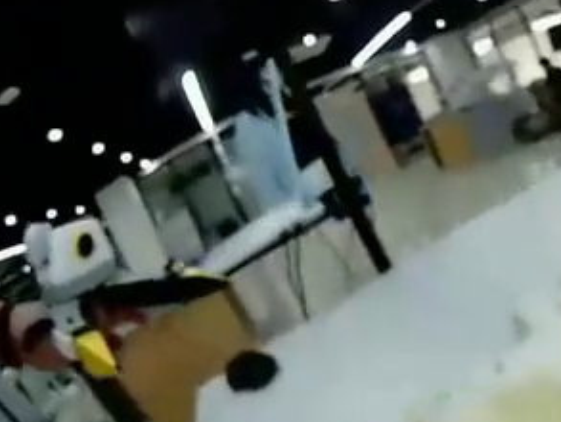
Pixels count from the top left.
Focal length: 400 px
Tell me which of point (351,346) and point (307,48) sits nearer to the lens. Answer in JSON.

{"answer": "point (351,346)"}

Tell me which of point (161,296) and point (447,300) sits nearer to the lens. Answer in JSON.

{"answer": "point (161,296)"}

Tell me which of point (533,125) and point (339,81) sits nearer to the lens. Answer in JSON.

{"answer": "point (533,125)"}

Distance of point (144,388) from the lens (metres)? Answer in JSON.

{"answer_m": 1.93}

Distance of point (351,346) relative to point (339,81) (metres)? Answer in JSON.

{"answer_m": 5.68}

